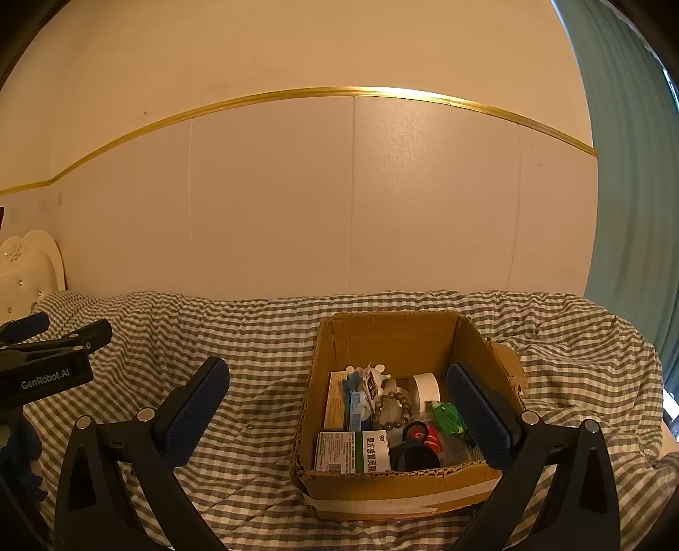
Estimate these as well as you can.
[INFO] point (352, 416) distance from viewpoint: 11.8 inches.
[INFO] point (477, 207) z-depth: 19.9 inches.
[INFO] viewer distance to point (219, 262): 23.0 inches.
[INFO] point (385, 413)/point (472, 194) closer to camera: Point (385, 413).
[INFO] deeper object, point (486, 436) vs point (347, 93): Point (347, 93).
